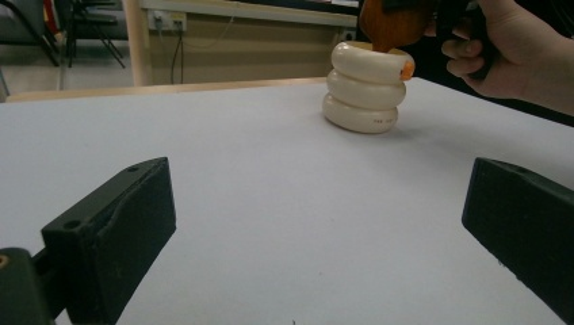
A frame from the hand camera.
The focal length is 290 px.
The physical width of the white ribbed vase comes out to 9.7 cm.
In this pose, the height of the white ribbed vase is 9.7 cm.
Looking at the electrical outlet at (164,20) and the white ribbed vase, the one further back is the electrical outlet.
